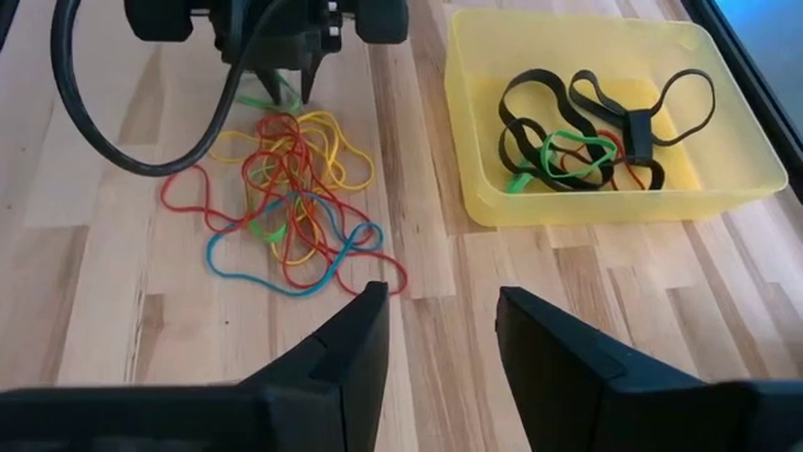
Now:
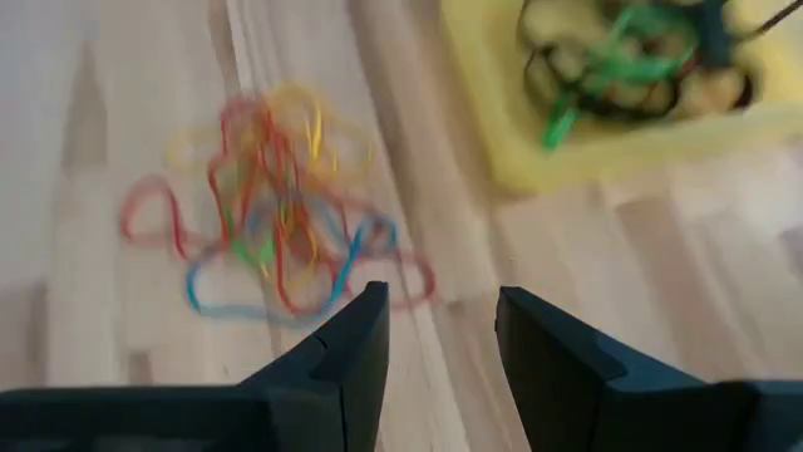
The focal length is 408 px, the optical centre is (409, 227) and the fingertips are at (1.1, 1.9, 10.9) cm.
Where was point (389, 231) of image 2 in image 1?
[377, 236]
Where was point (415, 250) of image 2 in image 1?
[396, 254]
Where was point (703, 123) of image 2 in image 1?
[627, 194]
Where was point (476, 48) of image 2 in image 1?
[466, 113]
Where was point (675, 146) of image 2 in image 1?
[605, 209]
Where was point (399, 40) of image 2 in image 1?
[407, 97]
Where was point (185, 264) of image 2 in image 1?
[208, 233]
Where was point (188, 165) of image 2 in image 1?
[225, 157]
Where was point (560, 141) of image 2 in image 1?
[519, 191]
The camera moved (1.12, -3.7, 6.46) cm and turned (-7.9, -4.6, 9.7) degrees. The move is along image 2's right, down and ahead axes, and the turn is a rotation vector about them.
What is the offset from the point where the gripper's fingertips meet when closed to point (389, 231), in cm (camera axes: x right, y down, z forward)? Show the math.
In image 1: (377, 236)
Lens distortion: small
Corrected for the turn = (377, 236) rotated by (7.9, 4.6, -9.7) degrees = (407, 182)
Parallax in y = 182 - 231 = -49 px
Pixels from centre = 182 - 227 = -45 px
Depth = (focal length * move down - pixels from centre * move ahead) / parallax = (408 * (-3.7) - (-45) * 6.46) / (-49) = (-1509.6 - (-290.7)) / (-49) = -1218.9 / (-49) = 24.9 cm
Right of the camera = (x - centre x) * depth / focal length = (389 - 409) * 24.9 / 408 = -1.2 cm
Down from the camera = (y - centre y) * depth / focal length = (231 - 227) * 24.9 / 408 = 0.2 cm
Offset = (right, down, depth) - fingertips = (-1.2, 0.2, 24.9) - (1.1, 1.9, 10.9) = (-2.3, -1.7, 14.0) cm
Between the fingers? no
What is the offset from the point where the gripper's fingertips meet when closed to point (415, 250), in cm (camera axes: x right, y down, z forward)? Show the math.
In image 1: (396, 254)
Lens distortion: small
Corrected for the turn = (396, 254) rotated by (7.9, 4.6, -9.7) degrees = (429, 197)
Parallax in y = 197 - 250 = -53 px
Pixels from centre = 197 - 227 = -30 px
Depth = (focal length * move down - pixels from centre * move ahead) / parallax = (408 * (-3.7) - (-30) * 6.46) / (-53) = (-1509.6 - (-193.8)) / (-53) = -1315.8 / (-53) = 24.8 cm
Right of the camera = (x - centre x) * depth / focal length = (415 - 409) * 24.8 / 408 = 0.4 cm
Down from the camera = (y - centre y) * depth / focal length = (250 - 227) * 24.8 / 408 = 1.4 cm
Offset = (right, down, depth) - fingertips = (0.4, 1.4, 24.8) - (1.1, 1.9, 10.9) = (-0.7, -0.5, 13.9) cm
Between the fingers? no
